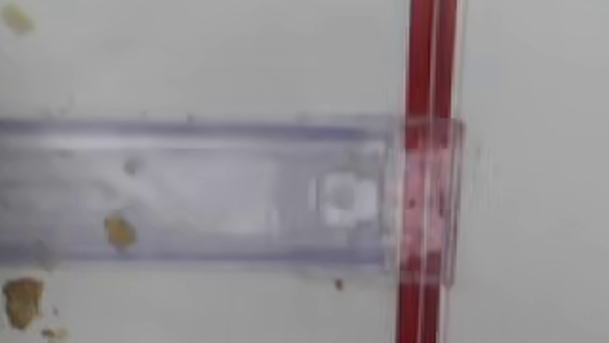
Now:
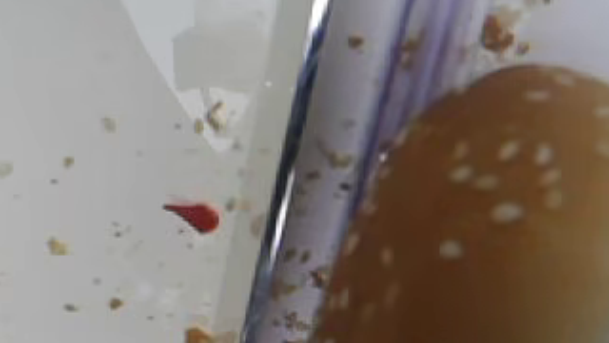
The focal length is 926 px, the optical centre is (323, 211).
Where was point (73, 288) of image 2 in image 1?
out of view
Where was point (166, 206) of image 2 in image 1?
out of view
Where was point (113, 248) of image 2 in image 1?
out of view
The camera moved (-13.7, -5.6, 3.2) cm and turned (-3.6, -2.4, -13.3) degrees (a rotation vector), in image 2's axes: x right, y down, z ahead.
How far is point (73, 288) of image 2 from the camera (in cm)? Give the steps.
In image 1: out of view, so can't triangulate
Depth ≈ 19.5 cm
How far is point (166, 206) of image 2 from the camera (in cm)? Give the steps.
In image 1: out of view, so can't triangulate
Depth ≈ 18.6 cm
